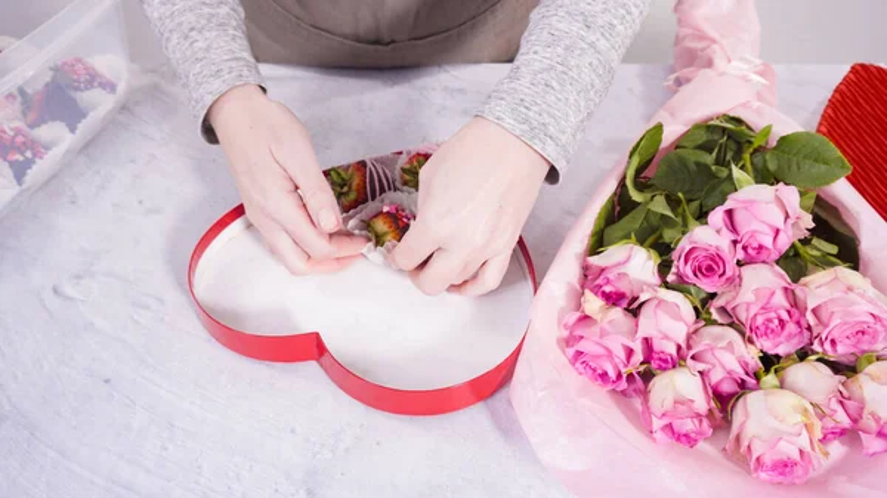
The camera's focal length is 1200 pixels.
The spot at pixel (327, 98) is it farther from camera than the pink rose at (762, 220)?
yes
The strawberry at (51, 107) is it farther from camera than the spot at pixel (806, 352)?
yes
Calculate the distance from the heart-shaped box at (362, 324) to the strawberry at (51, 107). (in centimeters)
about 33 cm
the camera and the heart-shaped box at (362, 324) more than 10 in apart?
yes
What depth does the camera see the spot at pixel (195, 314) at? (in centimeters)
about 88 cm
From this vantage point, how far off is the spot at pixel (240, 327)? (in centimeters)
about 85 cm
